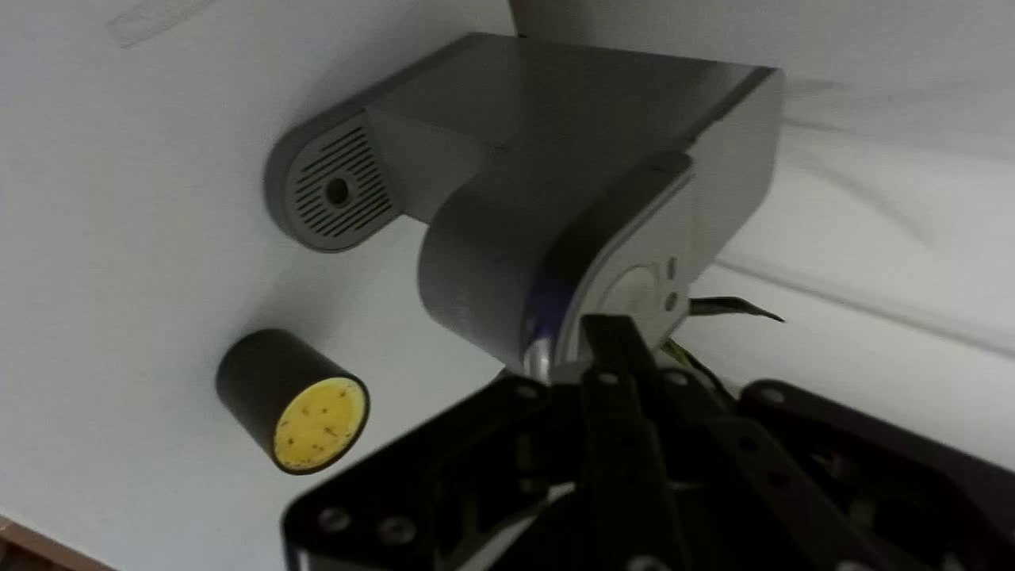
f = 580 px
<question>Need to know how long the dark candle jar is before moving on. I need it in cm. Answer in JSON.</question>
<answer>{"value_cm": 12.4}</answer>
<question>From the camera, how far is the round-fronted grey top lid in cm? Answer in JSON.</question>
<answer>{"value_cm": 33.4}</answer>
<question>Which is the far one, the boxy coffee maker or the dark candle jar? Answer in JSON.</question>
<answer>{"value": "dark candle jar"}</answer>
